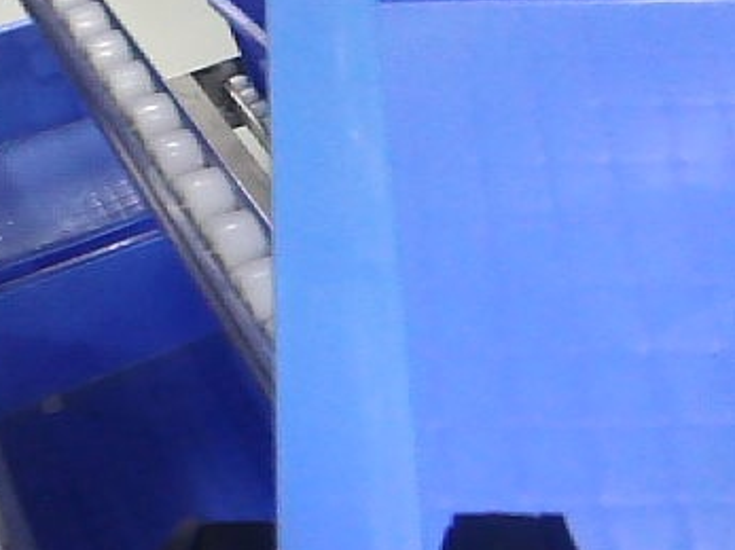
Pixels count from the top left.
Operator: So how far away from us is the surface at (490, 13) in this picture (centimetres)?
Robot: around 35.0 centimetres
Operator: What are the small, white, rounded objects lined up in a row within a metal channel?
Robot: Rollers
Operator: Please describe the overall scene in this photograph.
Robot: A large, bright blue surface fills the right side of the view, with a lighter blue strip along its left edge. To the left, a metal rail holding white rollers runs diagonally past darker blue container-like objects. Dark shapes, probably the gripper's fingertips, are visible along the bottom edge.
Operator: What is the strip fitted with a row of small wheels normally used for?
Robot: Letting items roll or slide along
Operator: Estimate the distance from the camera to the surface at (500, 322). In centimetres, please.
Robot: around 29.7 centimetres
Operator: what depth is the blue bin seen at (714, 350) at
In centimetres, please.
Robot: around 29.7 centimetres
